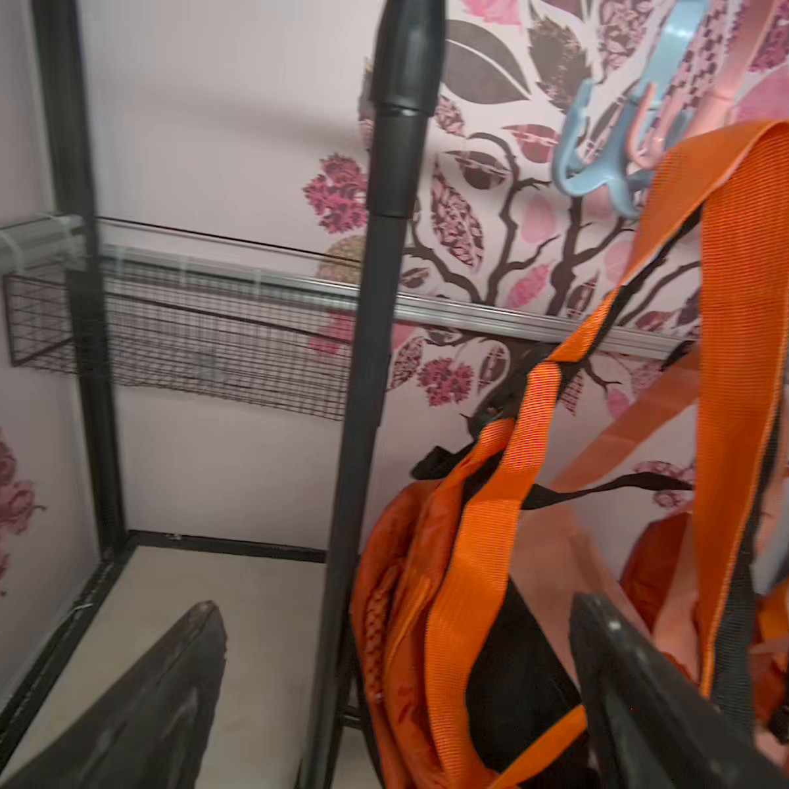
the rack pole near (398, 146) distance (gripper tips) - 17.5 cm
